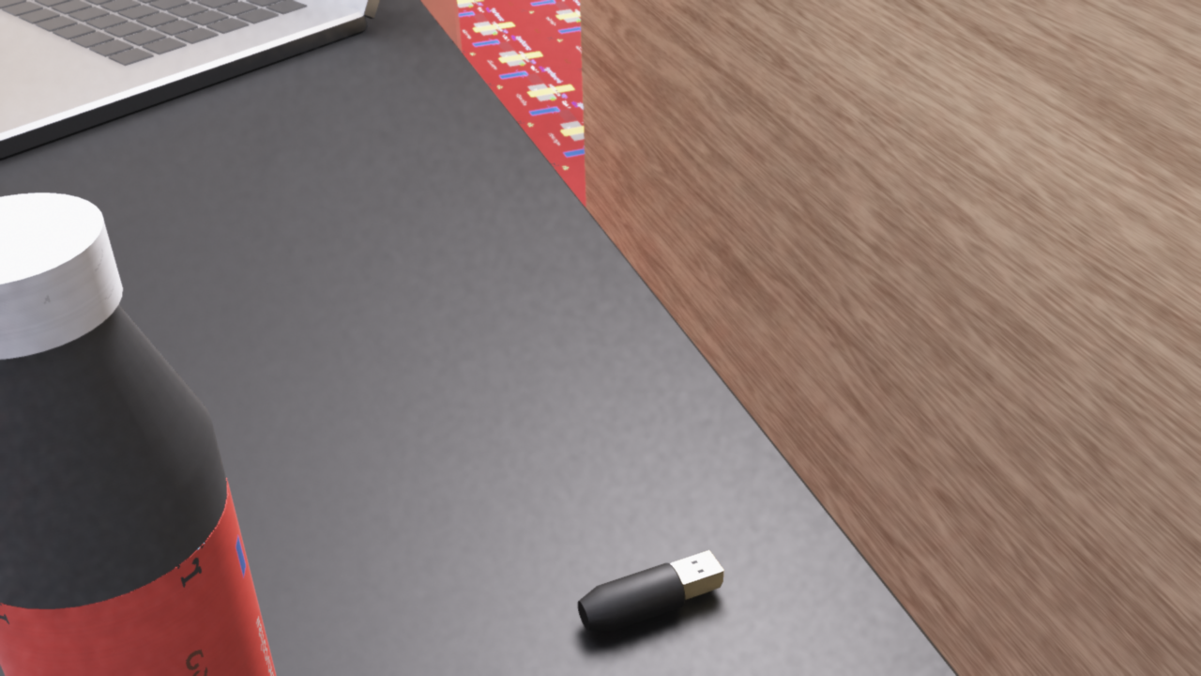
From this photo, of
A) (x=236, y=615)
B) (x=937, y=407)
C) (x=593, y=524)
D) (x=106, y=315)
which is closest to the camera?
(x=106, y=315)

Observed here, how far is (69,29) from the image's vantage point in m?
0.652

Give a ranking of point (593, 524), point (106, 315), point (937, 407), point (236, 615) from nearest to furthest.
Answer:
point (106, 315) → point (236, 615) → point (593, 524) → point (937, 407)

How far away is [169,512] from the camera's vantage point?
0.685ft

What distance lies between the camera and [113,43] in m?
0.633

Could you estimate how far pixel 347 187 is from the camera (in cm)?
52.2

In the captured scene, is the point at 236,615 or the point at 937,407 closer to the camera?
the point at 236,615

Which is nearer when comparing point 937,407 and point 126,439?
point 126,439

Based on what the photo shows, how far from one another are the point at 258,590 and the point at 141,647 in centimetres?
11.3

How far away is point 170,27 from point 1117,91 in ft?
1.543

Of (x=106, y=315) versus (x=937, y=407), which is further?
(x=937, y=407)

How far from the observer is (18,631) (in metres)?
0.211

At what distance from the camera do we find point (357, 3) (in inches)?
26.45

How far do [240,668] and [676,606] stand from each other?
0.384 feet

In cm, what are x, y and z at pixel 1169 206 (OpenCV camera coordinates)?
(24.0, -5.6, 51.9)

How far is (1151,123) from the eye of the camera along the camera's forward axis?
51.8cm

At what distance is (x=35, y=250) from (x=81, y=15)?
0.543 metres

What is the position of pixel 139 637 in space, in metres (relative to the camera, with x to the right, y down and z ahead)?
(-0.081, 0.052, 0.215)

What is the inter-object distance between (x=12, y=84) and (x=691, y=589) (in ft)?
1.486

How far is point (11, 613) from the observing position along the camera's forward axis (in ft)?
0.684

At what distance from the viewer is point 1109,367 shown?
576 mm

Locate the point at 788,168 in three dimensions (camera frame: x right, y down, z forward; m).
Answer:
(0.128, -0.116, 0.840)

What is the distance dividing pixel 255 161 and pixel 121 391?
36.2 cm
